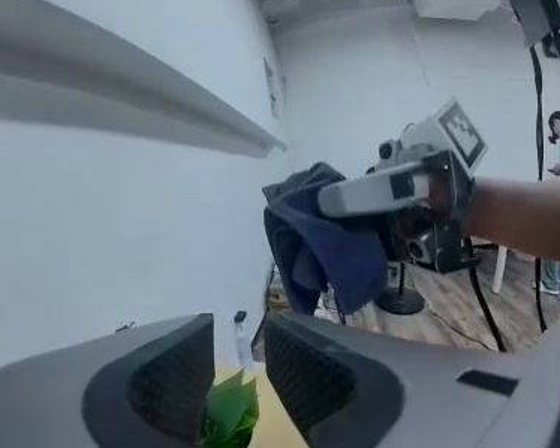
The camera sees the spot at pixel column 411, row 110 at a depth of 2362 millimetres.
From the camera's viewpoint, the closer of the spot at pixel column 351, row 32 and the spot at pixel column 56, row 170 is the spot at pixel column 56, row 170.
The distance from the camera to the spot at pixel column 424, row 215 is 204 millimetres.
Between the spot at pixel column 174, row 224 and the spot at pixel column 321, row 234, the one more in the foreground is the spot at pixel column 321, row 234.
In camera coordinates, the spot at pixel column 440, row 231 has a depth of 197 millimetres.
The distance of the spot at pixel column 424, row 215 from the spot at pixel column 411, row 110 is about 2897 millimetres.
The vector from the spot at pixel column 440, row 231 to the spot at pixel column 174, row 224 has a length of 755 millimetres.
